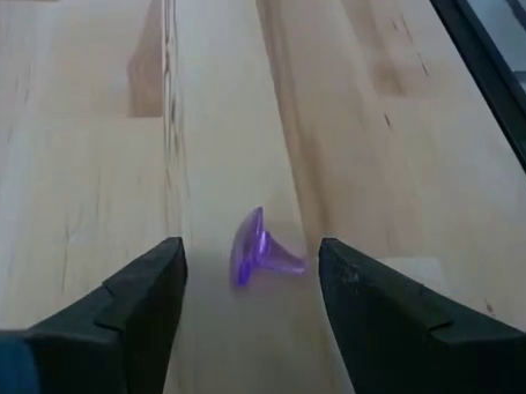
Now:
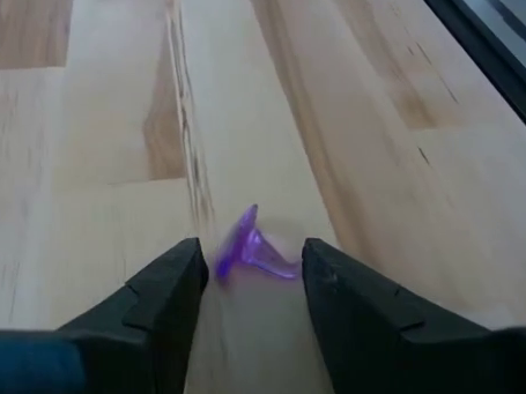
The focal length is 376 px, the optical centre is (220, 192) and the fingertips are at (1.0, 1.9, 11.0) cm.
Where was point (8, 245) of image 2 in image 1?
out of view
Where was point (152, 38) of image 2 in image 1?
out of view
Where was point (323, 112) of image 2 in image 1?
[296, 73]
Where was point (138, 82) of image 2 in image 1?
[127, 24]
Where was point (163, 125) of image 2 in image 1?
[147, 66]
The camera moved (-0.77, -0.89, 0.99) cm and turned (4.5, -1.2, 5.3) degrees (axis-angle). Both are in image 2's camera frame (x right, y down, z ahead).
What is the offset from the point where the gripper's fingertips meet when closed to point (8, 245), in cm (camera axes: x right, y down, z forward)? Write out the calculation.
In image 1: out of view, so can't triangulate
Depth ≈ 10.6 cm
Right of the camera = (x - centre x) * depth / focal length = (8 - 220) * 10.6 / 376 = -6.0 cm
Down from the camera = (y - centre y) * depth / focal length = (245 - 192) * 10.6 / 376 = 1.5 cm
From the fingertips = (right, down, depth) - fingertips = (-6.0, 1.5, 10.6) - (1.0, 1.9, 11.0) = (-7.0, -0.4, -0.4) cm
Between the fingers? no
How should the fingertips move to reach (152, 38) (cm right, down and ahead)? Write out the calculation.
In image 1: out of view, so can't triangulate
Depth ≈ 15.7 cm
Right of the camera = (x - centre x) * depth / focal length = (152 - 220) * 15.7 / 376 = -2.8 cm
Down from the camera = (y - centre y) * depth / focal length = (38 - 192) * 15.7 / 376 = -6.4 cm
From the fingertips = (right, down, depth) - fingertips = (-2.8, -6.4, 15.7) - (1.0, 1.9, 11.0) = (-3.8, -8.3, 4.7) cm
Between the fingers? no
